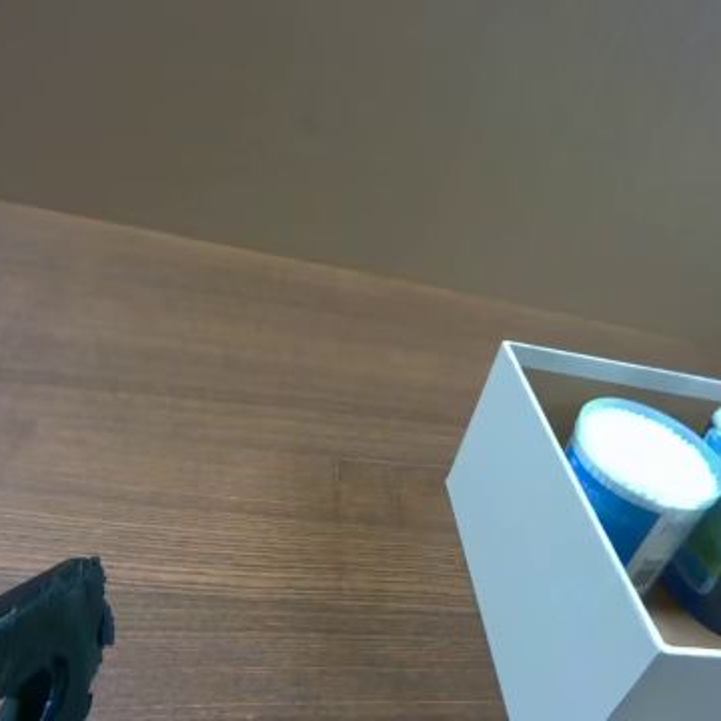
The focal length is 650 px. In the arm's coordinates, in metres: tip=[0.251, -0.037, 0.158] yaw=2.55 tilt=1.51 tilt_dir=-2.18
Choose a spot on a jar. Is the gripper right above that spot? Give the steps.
Jar: pixel (643, 465)
Where the gripper would land: below the image
Error right in the image ≈ 0.142 m
Error up in the image ≈ 0.190 m
Image right, in the arm's axes = (cos(yaw), sin(yaw)) = (cos(2.55), sin(2.55)) = (-0.830, 0.558)
Image up, in the arm's axes = (-sin(yaw), cos(yaw)) = (-0.558, -0.830)
Move = error right * image right + error up * image up = 0.142 * (-0.830, 0.558) + 0.190 * (-0.558, -0.830) = (-0.224, -0.078) m
New position = tip + move = (0.251, -0.037) + (-0.224, -0.078) = (0.027, -0.115) m
Distance to move = sqrt((-0.224)^2 + (-0.078)^2) = 0.237 m
Lined up (within 0.02 m)? 0.237 >= 0.02, so no
